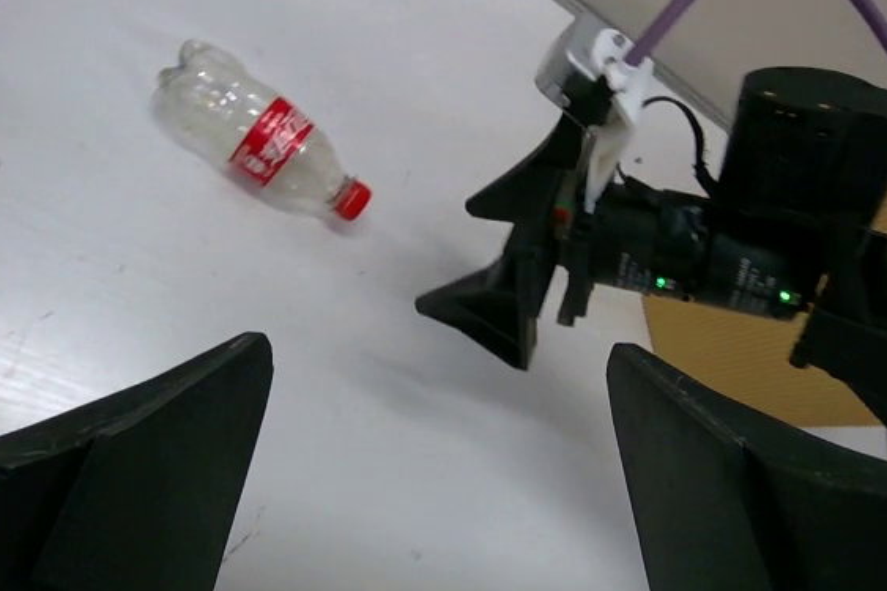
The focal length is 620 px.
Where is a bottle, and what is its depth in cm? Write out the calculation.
Location: (211, 104)
Edge pixels: (167, 68), (356, 215)
Size in the image = sqrt((356 - 167)^2 + (215 - 68)^2) = 239 px
Physical size ≈ 15.6 cm
Depth = focal length * physical size / size in the image = 620 * 15.6 / 239 = 40.5 cm
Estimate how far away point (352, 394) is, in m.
0.452
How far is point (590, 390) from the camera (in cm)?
58.1
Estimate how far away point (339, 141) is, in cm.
50.7
